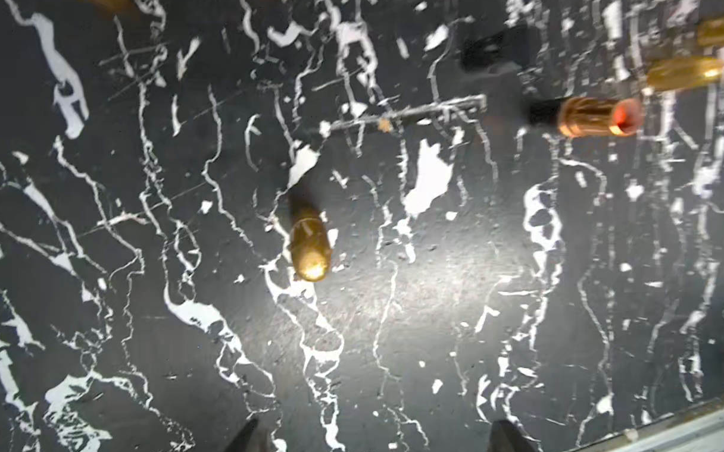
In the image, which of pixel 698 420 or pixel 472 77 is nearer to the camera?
pixel 472 77

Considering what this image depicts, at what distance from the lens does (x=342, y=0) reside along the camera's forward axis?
0.205 meters

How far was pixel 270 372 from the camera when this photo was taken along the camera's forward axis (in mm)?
247

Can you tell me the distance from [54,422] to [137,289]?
87 mm

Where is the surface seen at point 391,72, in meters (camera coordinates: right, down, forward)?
(0.017, -0.079, 0.216)

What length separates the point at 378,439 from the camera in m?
0.270

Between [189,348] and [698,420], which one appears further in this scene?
[698,420]

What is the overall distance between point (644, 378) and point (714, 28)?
233 mm

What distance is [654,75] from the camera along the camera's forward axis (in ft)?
0.771

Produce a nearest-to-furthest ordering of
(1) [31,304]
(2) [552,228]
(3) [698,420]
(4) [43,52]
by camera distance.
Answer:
(4) [43,52] < (1) [31,304] < (2) [552,228] < (3) [698,420]

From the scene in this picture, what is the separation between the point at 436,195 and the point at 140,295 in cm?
17.3

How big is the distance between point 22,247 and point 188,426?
12.7 cm

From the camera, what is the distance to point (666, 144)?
253mm

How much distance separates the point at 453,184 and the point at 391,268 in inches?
2.40

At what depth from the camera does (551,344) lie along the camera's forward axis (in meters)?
0.275

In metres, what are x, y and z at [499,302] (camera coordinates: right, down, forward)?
(0.092, 0.047, 0.260)

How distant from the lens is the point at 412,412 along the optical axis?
27.0 cm

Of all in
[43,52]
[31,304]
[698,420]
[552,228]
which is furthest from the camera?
[698,420]

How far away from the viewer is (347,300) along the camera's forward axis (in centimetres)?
24.3

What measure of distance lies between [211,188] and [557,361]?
0.253 m

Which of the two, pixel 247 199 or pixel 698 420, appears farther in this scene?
pixel 698 420

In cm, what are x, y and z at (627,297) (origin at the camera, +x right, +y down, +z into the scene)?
(19.1, 4.8, 27.6)

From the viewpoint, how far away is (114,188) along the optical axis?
210 millimetres
